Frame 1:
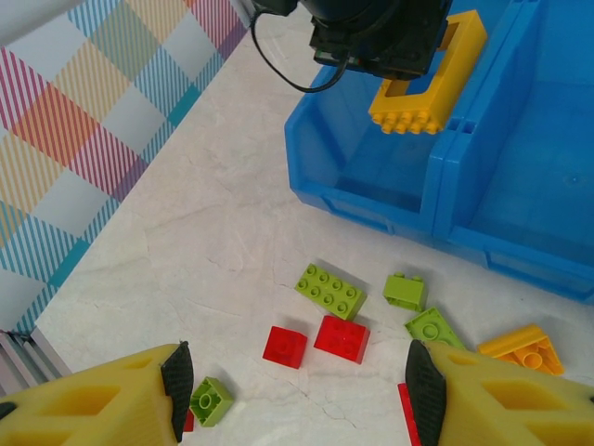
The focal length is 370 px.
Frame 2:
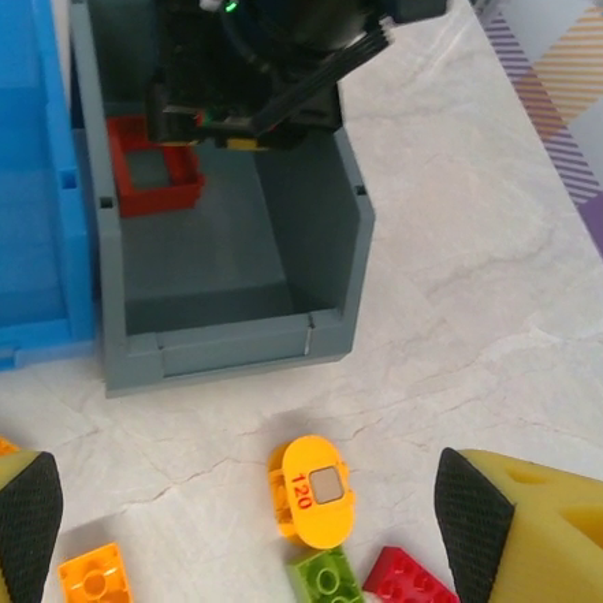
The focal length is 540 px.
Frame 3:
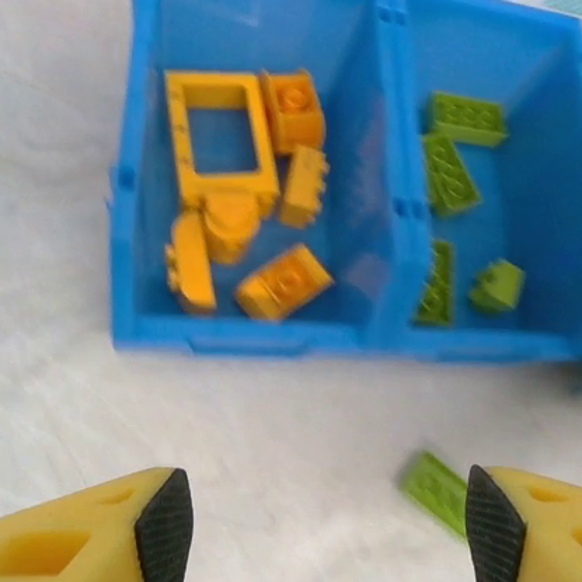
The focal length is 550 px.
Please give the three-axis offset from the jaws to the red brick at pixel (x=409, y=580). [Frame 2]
9.9 cm right, 23.2 cm down and 13.9 cm forward
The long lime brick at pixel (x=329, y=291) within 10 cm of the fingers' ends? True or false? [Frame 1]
false
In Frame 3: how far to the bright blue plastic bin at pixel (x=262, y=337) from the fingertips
22.1 cm
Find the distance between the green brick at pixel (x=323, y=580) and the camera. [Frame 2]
31.1 cm
